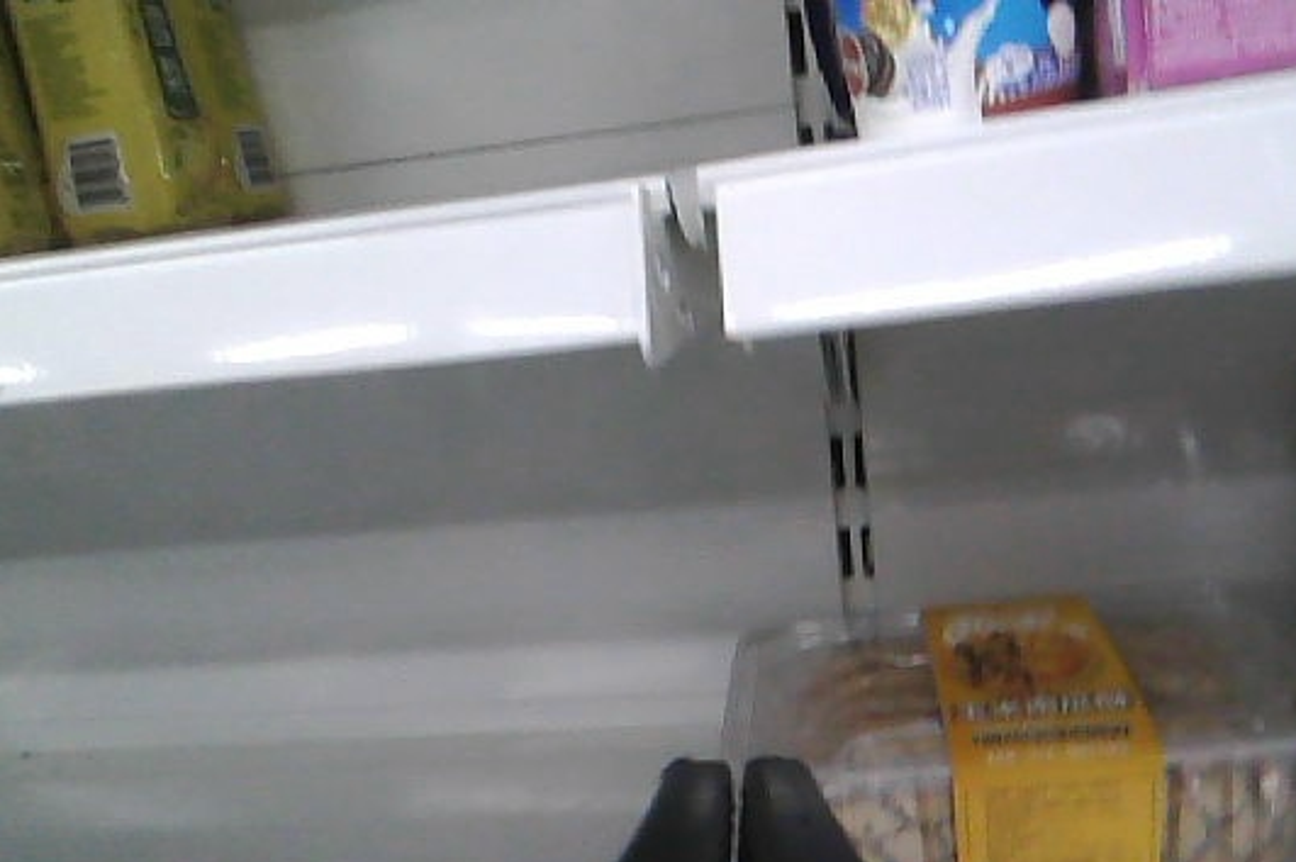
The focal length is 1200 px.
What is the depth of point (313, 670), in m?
0.713
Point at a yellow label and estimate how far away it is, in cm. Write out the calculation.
Pixel: (1056, 743)
Endpoints: (954, 782), (1162, 757)
Size in pixels = √((1162 − 954)² + (782 − 757)²) = 209 px
Physical size ≈ 7.1 cm
Depth = focal length × physical size / size in pixels = 1200 × 7.1 / 209 = 40.8 cm
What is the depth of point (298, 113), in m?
0.599
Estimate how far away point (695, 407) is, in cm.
62.2
